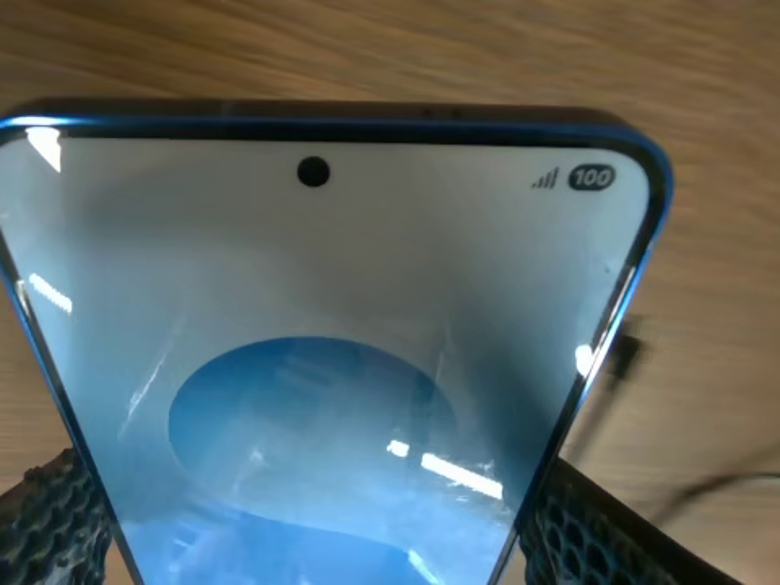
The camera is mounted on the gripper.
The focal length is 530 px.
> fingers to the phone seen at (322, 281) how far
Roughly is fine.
5cm.
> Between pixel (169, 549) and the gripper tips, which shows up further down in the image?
Pixel (169, 549).
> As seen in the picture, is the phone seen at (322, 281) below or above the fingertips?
Above.
